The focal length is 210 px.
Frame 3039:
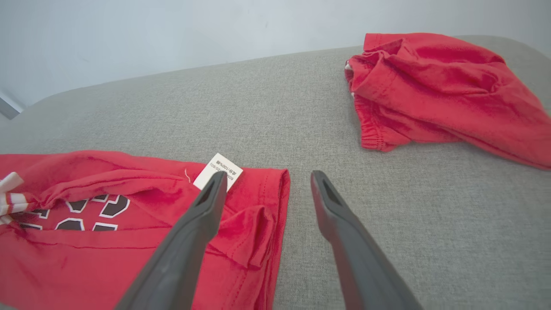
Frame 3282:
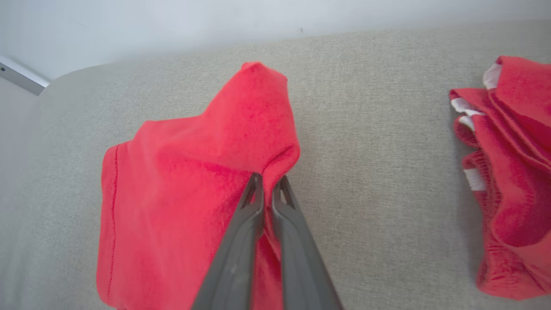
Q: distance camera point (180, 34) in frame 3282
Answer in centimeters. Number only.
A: 46.8
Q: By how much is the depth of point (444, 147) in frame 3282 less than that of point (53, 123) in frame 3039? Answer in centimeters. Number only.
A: 18.3
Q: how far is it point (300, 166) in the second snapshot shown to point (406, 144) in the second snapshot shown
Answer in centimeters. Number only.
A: 9.0
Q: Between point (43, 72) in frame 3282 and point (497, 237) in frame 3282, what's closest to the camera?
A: point (497, 237) in frame 3282
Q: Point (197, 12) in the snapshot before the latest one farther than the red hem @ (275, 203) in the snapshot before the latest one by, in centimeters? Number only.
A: 30.3
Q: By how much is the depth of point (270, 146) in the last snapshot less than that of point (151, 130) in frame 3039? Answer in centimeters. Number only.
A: 16.1
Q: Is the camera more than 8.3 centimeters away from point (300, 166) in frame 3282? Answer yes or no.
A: Yes
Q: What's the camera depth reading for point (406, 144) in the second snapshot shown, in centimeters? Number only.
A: 17.5
